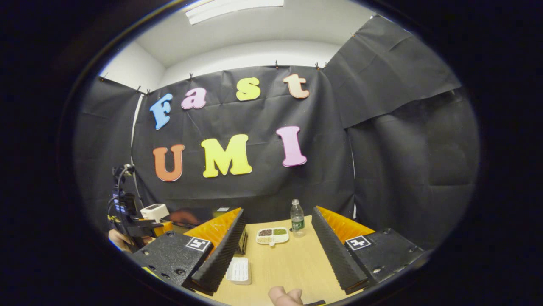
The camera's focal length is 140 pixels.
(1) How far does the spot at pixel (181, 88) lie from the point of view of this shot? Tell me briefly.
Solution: 870 millimetres or so.
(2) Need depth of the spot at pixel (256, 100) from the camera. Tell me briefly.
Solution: About 939 millimetres from the camera.
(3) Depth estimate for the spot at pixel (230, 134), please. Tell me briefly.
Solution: I'd say 909 millimetres.
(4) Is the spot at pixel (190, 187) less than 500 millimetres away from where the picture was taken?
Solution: no
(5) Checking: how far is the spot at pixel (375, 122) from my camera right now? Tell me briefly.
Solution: 586 millimetres or so.
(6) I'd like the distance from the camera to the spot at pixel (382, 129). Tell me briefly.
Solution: 539 millimetres.
